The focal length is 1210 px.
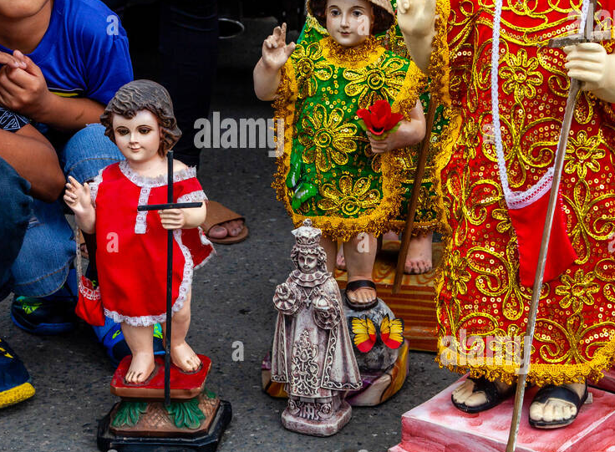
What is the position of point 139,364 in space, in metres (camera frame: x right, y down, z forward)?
(-0.35, 0.29, 2.53)

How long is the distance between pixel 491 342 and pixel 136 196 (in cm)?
78

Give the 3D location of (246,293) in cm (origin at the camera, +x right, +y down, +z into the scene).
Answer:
(-17, 19, 337)

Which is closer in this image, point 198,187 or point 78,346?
point 198,187

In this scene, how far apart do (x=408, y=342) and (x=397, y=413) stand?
0.32 m

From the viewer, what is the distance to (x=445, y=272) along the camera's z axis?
256 centimetres

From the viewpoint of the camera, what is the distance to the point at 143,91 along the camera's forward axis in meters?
2.42

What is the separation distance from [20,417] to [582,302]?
1242 millimetres

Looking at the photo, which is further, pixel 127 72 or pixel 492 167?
pixel 127 72

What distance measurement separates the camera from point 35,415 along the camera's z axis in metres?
2.70

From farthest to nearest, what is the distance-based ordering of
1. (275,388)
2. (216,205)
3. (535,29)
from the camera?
(216,205), (275,388), (535,29)

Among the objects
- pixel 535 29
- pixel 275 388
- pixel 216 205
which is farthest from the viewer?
pixel 216 205

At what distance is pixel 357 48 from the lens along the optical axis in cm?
281

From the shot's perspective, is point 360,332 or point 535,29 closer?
point 535,29

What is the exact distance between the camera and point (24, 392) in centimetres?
272

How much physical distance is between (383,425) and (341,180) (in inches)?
22.6

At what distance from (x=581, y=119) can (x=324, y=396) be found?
0.79 meters

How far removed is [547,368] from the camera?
97.6 inches

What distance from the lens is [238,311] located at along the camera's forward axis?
3.26 m

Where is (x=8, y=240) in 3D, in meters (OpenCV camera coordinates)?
(-0.66, 0.03, 2.62)

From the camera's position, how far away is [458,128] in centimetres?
254

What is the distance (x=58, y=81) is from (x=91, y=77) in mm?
82

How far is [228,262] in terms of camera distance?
11.7 ft
